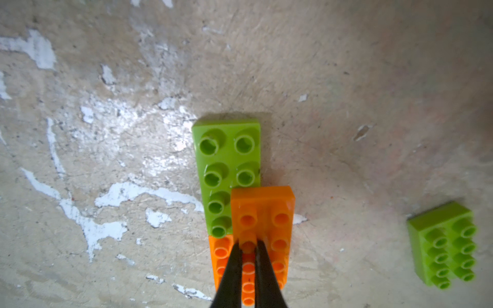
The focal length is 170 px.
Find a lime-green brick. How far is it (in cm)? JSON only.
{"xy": [226, 141], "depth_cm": 8.0}
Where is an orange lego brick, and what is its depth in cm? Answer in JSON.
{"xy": [221, 245], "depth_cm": 10.1}
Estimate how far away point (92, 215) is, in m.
0.107
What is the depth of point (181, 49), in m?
0.075
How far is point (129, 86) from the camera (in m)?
0.080
